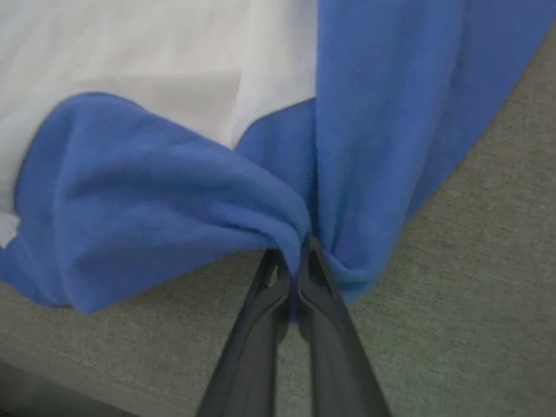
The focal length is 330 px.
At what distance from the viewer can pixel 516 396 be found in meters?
0.104

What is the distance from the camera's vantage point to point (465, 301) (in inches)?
4.40

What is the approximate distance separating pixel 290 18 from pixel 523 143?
0.350 feet

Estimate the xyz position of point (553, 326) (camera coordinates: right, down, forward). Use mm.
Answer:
(99, 42, 106)

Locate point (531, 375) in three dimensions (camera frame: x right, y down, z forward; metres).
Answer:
(0.090, 0.059, 0.104)

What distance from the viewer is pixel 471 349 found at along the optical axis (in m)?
0.109

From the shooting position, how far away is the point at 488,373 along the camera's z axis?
107 millimetres

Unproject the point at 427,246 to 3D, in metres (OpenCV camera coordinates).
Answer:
(0.055, 0.014, 0.116)

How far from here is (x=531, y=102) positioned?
4.98 inches

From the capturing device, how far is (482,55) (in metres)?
0.133

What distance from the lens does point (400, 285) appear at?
0.376 ft

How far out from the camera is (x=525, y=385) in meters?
0.104

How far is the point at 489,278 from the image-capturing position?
0.368 ft

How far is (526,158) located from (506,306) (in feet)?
0.186
